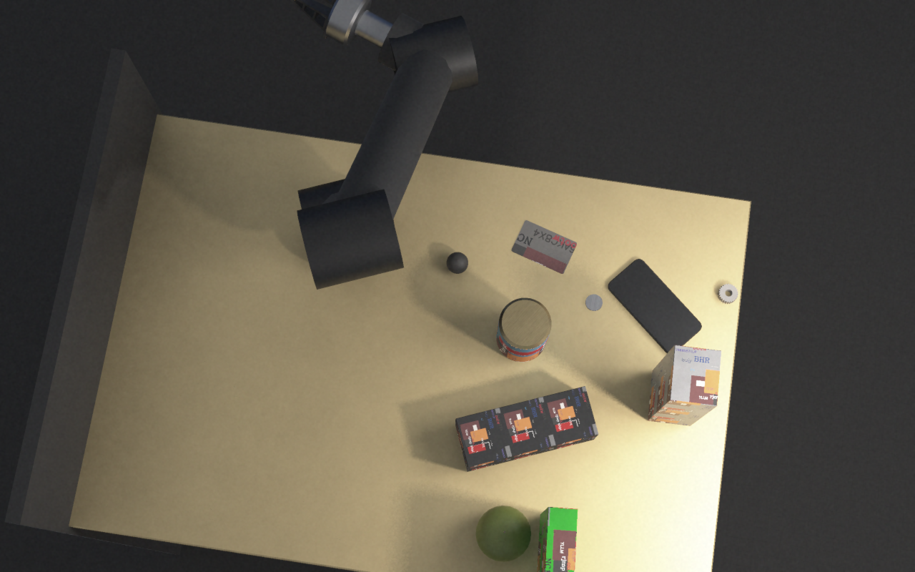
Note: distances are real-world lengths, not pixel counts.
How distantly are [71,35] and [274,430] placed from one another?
4.652 ft

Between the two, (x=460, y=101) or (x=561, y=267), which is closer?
(x=561, y=267)

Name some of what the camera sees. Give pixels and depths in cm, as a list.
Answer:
- coin (593, 302): 201.6 cm
- can (523, 329): 189.5 cm

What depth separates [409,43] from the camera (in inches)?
76.87

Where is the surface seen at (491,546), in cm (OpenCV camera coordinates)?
(4.7, 36.0, 187.2)

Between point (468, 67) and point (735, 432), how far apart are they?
1.196 m

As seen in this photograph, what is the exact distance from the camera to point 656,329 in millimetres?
2001

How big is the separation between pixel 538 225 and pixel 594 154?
948mm

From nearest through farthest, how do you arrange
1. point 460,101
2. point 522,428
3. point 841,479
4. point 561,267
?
point 522,428 < point 561,267 < point 841,479 < point 460,101

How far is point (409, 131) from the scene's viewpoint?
1.826 metres

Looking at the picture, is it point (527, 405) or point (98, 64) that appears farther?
point (98, 64)

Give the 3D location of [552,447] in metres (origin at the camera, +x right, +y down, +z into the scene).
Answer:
(0.135, 0.230, 1.930)

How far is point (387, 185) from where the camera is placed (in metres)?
1.746

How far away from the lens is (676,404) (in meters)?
1.804

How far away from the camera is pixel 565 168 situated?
2.947m

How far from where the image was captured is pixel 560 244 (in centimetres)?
203.7

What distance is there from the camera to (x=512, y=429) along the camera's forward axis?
190.7 cm

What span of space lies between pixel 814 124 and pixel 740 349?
0.536 metres
